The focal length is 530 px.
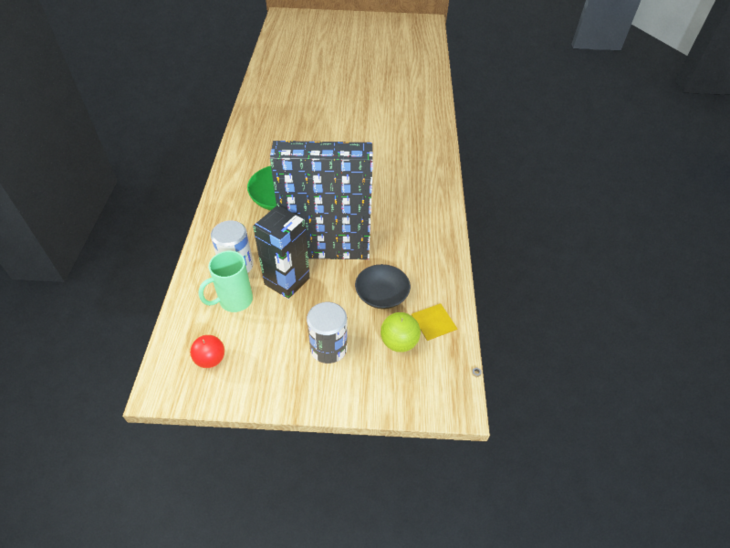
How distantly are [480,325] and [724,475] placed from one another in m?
0.90

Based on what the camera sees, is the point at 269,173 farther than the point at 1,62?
No

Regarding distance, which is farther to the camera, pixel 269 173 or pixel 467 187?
pixel 467 187

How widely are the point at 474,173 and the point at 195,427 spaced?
67.50 inches

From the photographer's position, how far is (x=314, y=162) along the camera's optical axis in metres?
1.01

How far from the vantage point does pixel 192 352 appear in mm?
1001

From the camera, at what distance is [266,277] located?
1.14 metres

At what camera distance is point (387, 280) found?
1174 millimetres

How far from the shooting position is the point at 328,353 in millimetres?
1010

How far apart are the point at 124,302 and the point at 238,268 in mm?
1188

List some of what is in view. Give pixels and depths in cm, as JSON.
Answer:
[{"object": "can", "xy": [328, 331], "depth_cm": 96.2}, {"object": "box", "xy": [327, 194], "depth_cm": 106.8}, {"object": "bowl", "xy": [382, 286], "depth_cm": 116.7}]

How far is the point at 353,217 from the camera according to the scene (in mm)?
1118

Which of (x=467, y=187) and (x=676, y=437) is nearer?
(x=676, y=437)

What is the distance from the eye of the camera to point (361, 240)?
46.13 inches

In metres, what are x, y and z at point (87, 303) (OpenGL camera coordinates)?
(-1.079, -0.115, -2.074)

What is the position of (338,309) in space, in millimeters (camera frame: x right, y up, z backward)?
(-50, -65, -995)

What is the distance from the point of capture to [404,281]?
3.784ft

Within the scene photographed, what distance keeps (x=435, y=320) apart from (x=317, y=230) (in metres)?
0.32
